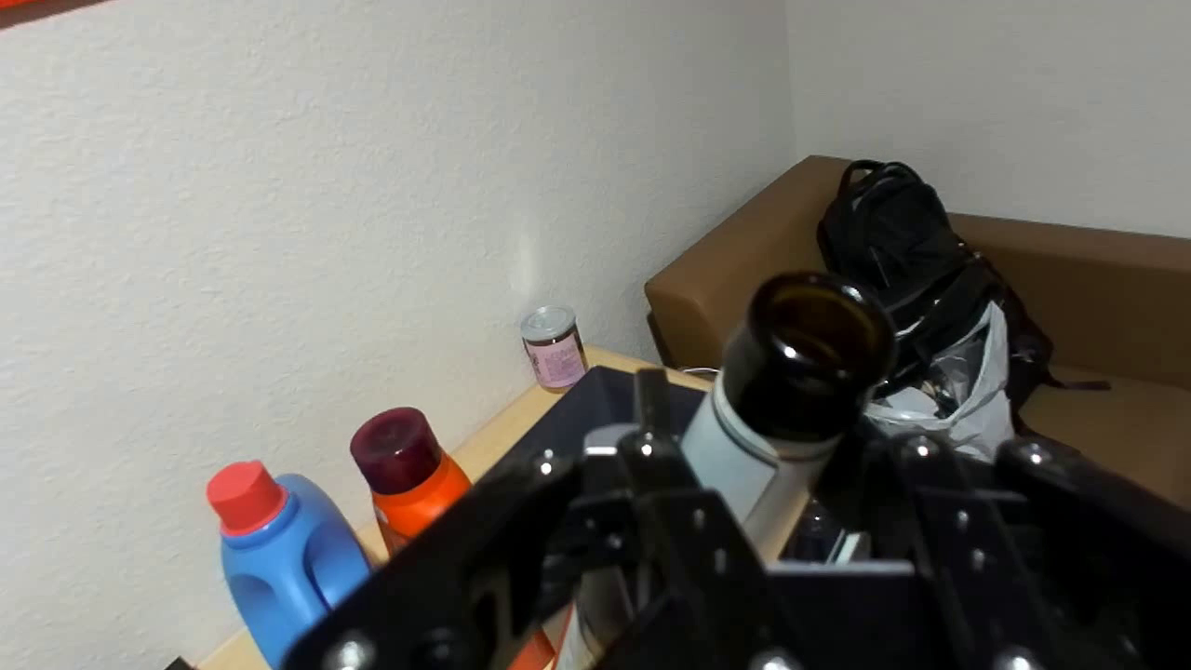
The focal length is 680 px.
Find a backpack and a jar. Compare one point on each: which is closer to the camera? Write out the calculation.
Backpack: at (890, 245), depth: about 117.4 cm
Jar: at (552, 341), depth: about 102.2 cm
Comparison: 102.2 < 117.4
Closer: jar
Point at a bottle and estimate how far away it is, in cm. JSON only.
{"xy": [295, 564], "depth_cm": 57.5}
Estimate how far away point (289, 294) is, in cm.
80.0
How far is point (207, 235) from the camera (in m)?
0.724
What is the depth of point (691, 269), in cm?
116.4
